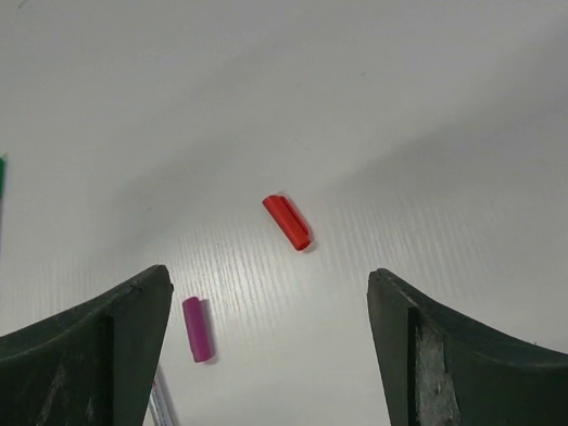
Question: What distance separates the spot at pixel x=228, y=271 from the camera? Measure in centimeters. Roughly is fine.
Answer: Approximately 29cm.

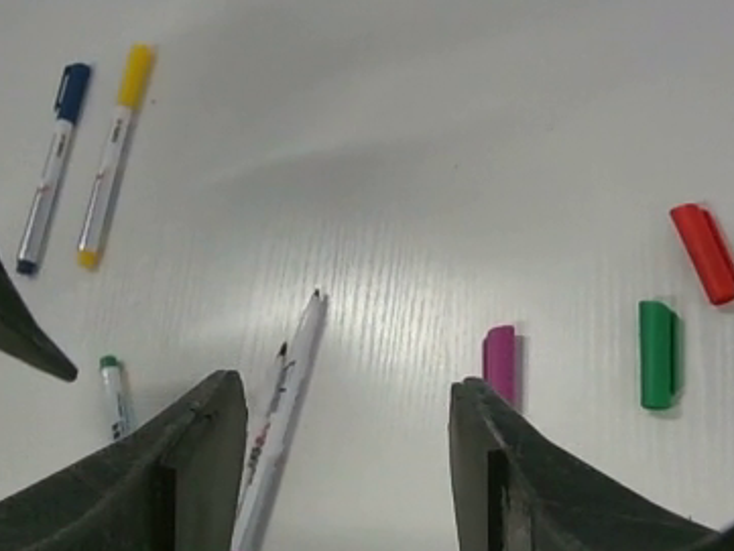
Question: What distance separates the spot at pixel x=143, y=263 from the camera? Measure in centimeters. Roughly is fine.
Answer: Approximately 44cm.

